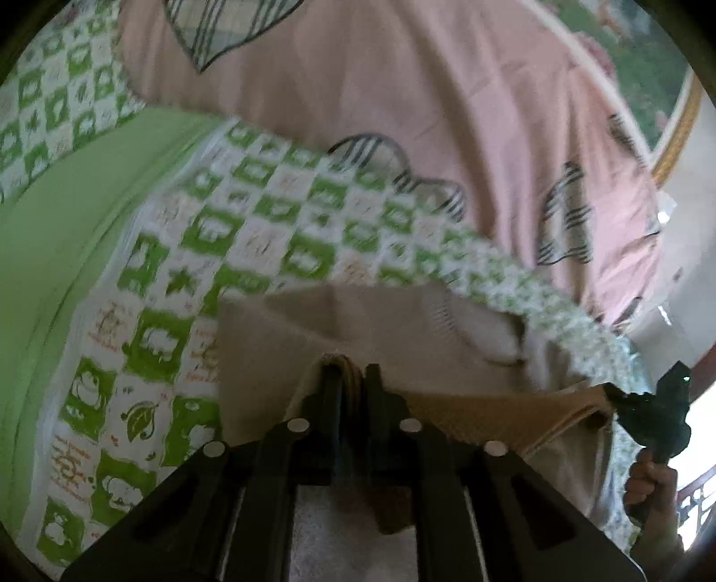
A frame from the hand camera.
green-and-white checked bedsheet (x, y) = (251, 215)
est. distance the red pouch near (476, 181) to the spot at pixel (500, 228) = Red pouch not found
